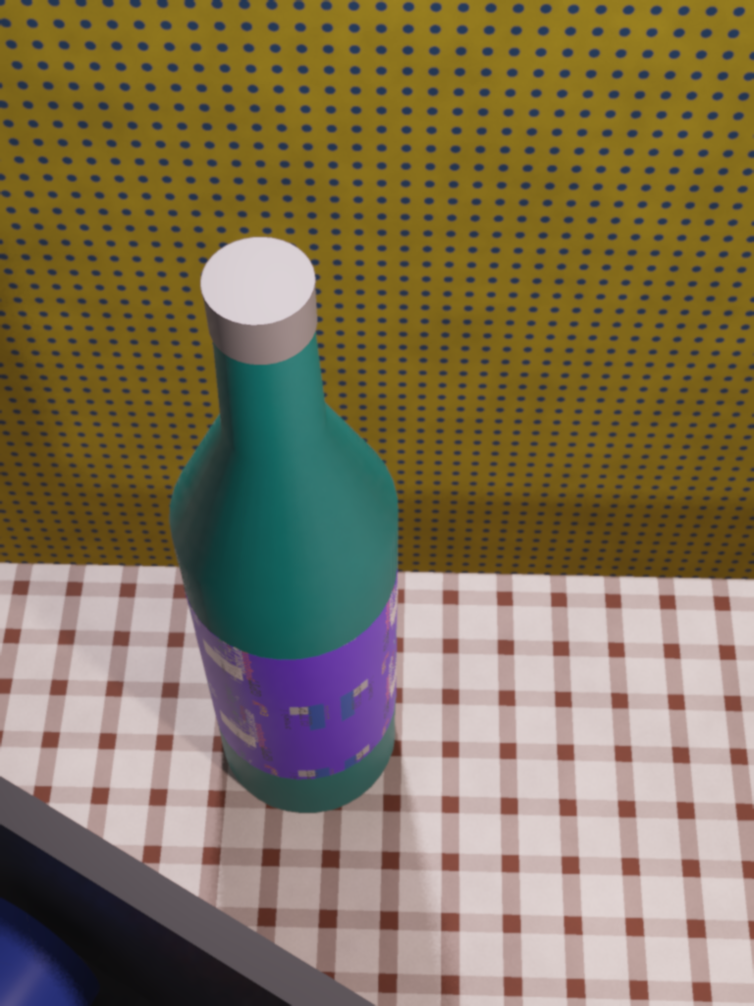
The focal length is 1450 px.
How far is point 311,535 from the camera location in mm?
447

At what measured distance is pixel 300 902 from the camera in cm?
59.8

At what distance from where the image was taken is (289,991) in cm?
41.4

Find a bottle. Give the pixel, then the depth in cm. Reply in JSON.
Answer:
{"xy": [288, 548], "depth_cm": 44.7}

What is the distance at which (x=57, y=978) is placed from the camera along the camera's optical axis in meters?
0.498

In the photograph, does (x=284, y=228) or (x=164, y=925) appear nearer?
(x=164, y=925)

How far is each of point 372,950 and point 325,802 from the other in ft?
0.207

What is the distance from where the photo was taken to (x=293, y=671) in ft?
1.637

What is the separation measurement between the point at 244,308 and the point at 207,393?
2.232 feet

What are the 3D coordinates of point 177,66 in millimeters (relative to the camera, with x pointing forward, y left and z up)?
(795, 110, 239)

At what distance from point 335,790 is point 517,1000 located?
111mm

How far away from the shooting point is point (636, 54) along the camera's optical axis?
779 millimetres

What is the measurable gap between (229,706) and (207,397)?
53.5cm

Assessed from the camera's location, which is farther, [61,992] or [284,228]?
[284,228]

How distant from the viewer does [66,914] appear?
0.513 metres

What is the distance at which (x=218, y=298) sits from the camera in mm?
380

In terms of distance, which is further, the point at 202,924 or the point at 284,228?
the point at 284,228

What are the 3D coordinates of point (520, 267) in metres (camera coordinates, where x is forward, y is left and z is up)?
(0.927, -0.092, 0.150)
